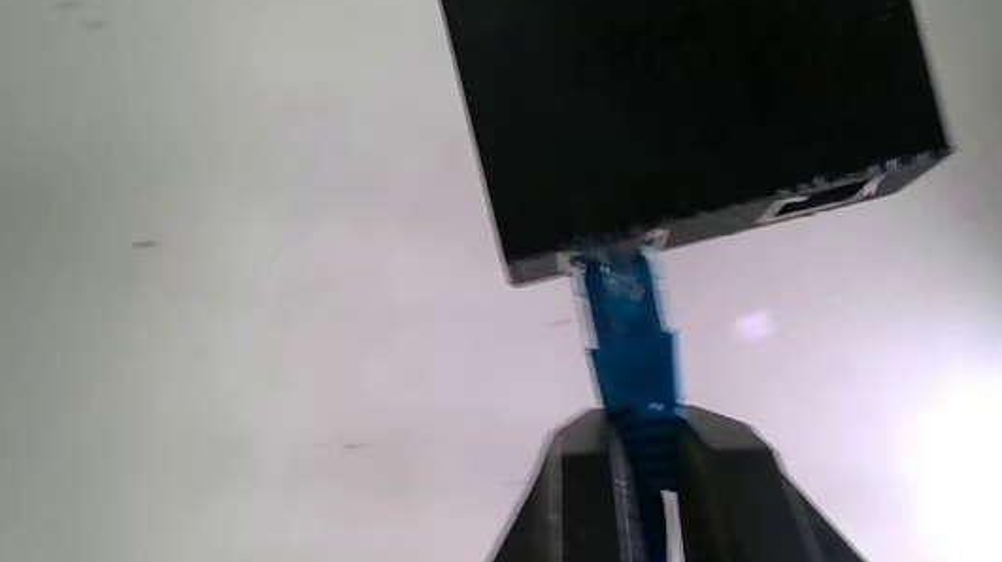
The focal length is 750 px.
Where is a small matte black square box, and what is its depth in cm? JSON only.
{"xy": [699, 85], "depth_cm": 8.0}
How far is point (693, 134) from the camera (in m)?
0.08
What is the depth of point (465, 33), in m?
0.08
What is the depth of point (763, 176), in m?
0.08
